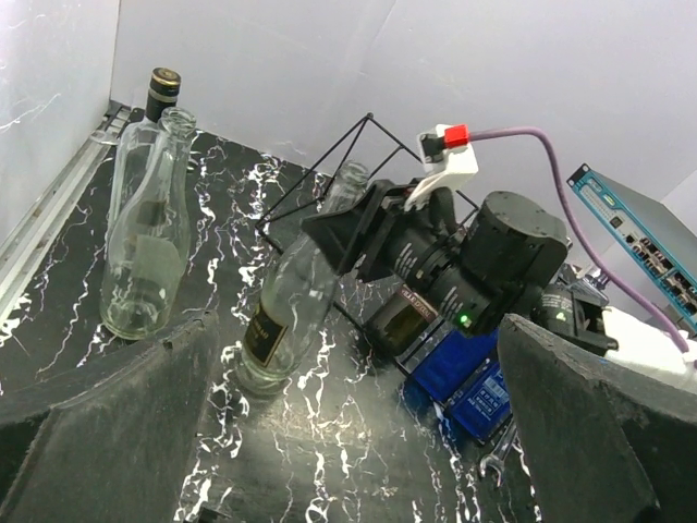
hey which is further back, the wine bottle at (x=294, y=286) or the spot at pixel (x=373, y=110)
the spot at pixel (x=373, y=110)
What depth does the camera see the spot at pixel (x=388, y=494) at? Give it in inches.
22.9 inches
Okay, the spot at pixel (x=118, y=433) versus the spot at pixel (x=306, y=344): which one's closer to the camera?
the spot at pixel (x=118, y=433)
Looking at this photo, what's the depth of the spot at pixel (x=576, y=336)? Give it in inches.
13.9 inches
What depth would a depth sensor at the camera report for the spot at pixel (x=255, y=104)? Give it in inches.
36.0 inches
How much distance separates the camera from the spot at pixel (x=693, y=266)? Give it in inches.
25.9 inches
